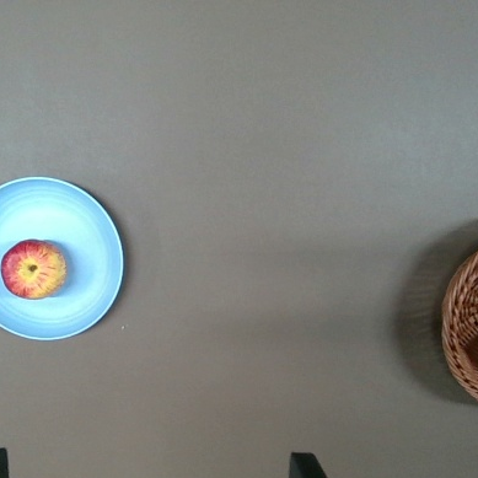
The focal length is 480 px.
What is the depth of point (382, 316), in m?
0.612
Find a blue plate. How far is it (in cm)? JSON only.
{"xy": [48, 209], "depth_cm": 58.4}
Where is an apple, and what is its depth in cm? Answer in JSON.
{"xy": [32, 264], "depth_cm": 53.8}
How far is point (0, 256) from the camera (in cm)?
59.7
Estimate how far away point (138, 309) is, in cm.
61.3
